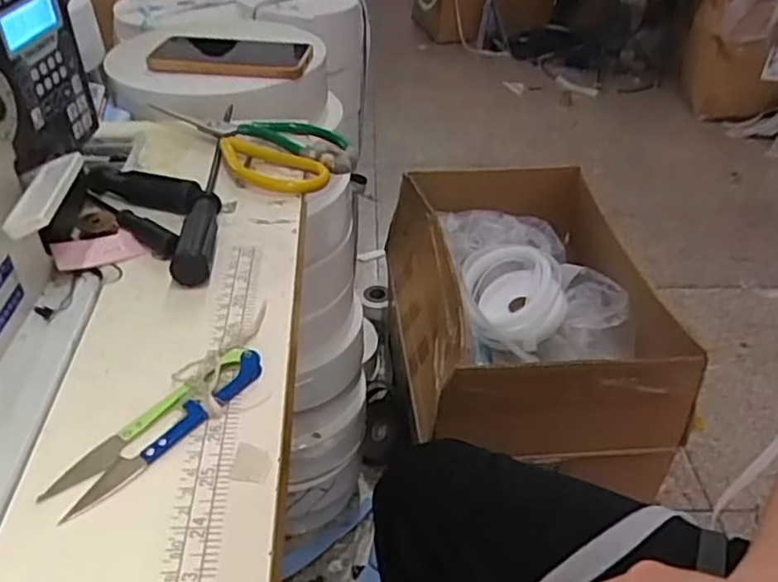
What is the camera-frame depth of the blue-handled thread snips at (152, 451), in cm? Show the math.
Opposite edges: (58, 523), (258, 353)
Actual size across the view ≈ 13.3 cm
Size in the image = √((258 − 58)² + (523 − 353)²) = 262 px
Focal length ≈ 660 px
Depth = focal length × actual size / size in the image = 660 × 13.3 / 262 = 33.5 cm
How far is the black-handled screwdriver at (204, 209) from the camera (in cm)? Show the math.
Opposite edges: (218, 137), (187, 287)
Actual size across the view ≈ 11.8 cm
Size in the image = √((218 − 187)² + (287 − 137)²) = 153 px
Depth = focal length × actual size / size in the image = 660 × 11.8 / 153 = 50.9 cm
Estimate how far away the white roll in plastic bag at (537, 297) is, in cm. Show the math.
Opposite edges: (461, 294), (629, 295)
Actual size across the view ≈ 28.0 cm
Size in the image = √((629 − 461)² + (295 − 294)²) = 168 px
Depth = focal length × actual size / size in the image = 660 × 28.0 / 168 = 110.0 cm
